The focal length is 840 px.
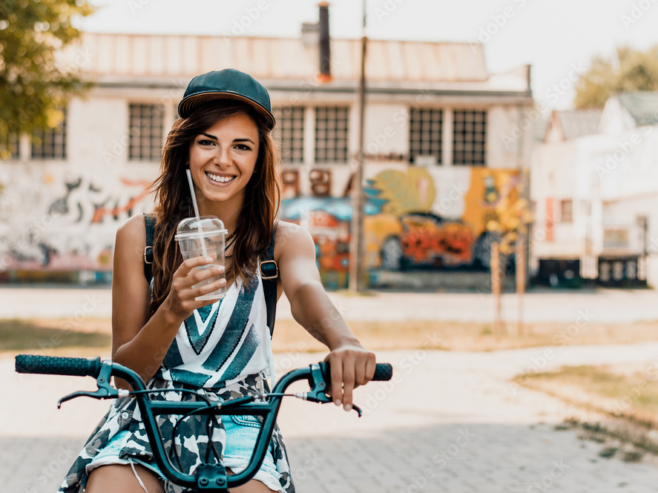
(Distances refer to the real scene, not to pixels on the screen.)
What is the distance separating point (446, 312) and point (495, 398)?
1028 centimetres

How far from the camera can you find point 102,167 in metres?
28.5

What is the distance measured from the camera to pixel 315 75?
2867 centimetres

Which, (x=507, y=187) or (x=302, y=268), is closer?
(x=302, y=268)

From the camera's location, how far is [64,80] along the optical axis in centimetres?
1320

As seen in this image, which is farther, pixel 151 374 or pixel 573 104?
pixel 573 104

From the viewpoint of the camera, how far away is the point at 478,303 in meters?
22.6

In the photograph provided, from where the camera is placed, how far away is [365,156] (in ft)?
94.8

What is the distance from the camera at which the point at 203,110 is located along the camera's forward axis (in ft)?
8.48

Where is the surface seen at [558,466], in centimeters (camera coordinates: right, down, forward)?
(172, 165, 631)

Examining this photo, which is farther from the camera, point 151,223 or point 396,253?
point 396,253

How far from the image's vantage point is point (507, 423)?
783 cm

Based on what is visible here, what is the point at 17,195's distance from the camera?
91.7 ft

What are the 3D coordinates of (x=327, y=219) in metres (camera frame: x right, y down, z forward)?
(-0.05, -0.92, 28.36)

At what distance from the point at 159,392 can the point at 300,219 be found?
25.9 metres

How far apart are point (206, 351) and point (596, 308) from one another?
20032mm

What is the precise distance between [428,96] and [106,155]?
36.3 ft

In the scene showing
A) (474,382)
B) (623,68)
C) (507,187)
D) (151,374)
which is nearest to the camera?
(151,374)

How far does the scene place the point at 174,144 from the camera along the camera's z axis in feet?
8.78

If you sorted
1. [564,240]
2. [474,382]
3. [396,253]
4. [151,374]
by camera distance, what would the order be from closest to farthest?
[151,374] → [474,382] → [396,253] → [564,240]

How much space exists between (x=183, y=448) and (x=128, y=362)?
0.32 meters

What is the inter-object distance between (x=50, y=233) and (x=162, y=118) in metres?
5.33

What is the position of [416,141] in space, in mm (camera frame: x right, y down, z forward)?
(3014, -3602, 29055)
